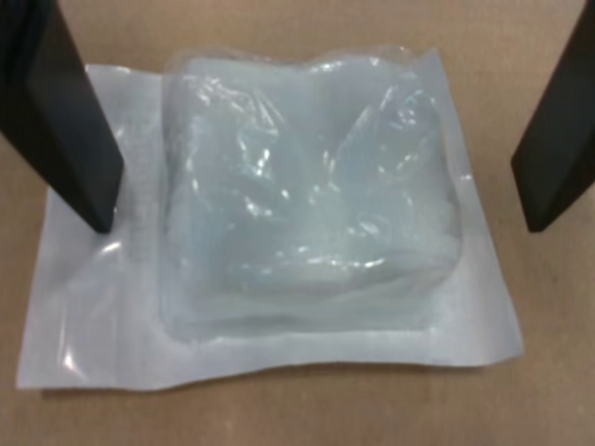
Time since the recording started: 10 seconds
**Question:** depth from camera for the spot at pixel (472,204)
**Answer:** The depth is 13cm.

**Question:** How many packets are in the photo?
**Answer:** There is one packet.

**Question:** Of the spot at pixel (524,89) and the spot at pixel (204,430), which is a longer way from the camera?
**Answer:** I'd go with the spot at pixel (524,89).

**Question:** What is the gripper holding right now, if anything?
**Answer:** Nothing

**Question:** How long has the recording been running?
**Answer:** 10 seconds

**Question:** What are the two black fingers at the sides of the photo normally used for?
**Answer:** Gripping objects

